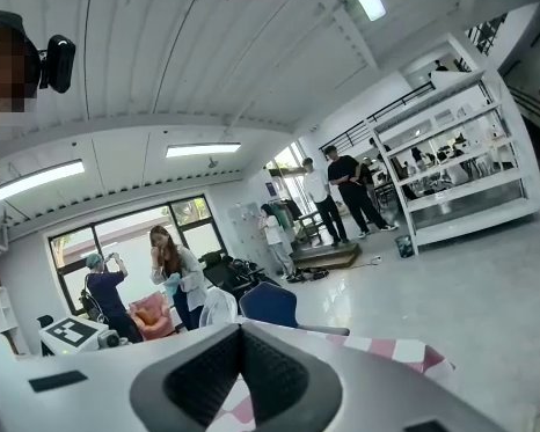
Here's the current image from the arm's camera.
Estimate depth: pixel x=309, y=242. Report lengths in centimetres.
about 460.7 cm

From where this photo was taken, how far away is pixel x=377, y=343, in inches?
about 13.4 in

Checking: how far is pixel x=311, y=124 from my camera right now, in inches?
about 133.2 in

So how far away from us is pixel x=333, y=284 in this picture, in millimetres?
about 2493 mm

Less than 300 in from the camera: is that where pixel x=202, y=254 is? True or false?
true

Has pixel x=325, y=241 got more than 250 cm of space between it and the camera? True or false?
true

